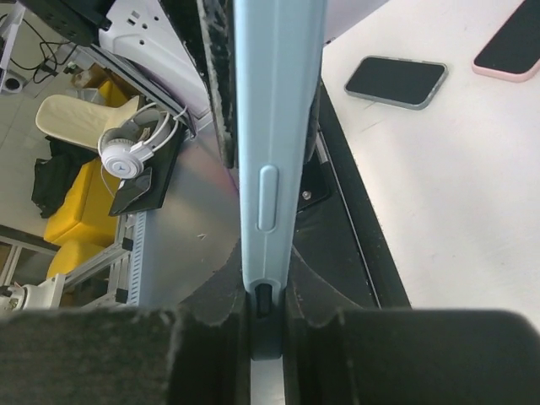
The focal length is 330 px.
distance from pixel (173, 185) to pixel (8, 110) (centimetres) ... 266
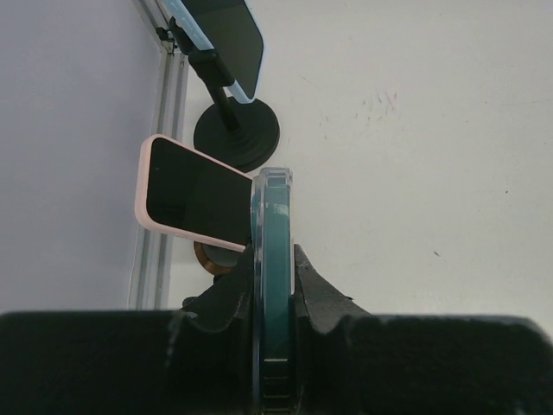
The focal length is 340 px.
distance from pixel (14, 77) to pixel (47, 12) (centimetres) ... 9
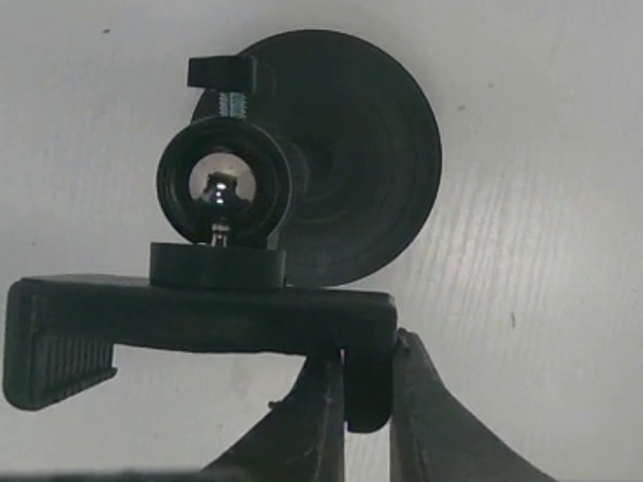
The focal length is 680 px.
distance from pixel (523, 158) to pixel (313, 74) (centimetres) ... 10
